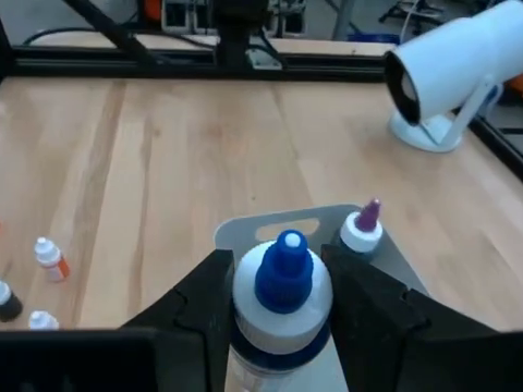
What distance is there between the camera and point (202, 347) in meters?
0.061

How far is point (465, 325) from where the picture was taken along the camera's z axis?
2.44 inches

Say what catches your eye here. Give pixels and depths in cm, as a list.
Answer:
- blue-capped bottle [283, 285]: 8.4 cm

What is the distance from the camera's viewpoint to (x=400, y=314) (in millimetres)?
66

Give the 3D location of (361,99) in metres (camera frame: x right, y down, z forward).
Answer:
(0.165, -0.161, 0.601)

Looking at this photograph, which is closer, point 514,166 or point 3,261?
point 3,261

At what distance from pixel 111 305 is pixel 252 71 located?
441 millimetres

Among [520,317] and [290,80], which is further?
[290,80]

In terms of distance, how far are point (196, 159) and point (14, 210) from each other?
0.672 feet

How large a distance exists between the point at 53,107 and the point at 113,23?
0.151 m

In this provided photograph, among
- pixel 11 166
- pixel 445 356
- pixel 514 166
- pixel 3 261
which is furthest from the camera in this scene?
pixel 514 166

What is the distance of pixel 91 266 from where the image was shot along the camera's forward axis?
0.317 meters

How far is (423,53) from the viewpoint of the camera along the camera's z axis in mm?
439

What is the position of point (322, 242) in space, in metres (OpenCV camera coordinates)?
(0.053, 0.041, 0.314)

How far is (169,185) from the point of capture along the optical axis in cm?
40.4

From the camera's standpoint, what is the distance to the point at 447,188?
0.464 m

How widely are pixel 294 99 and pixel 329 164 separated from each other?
16.2 cm

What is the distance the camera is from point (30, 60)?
0.539m
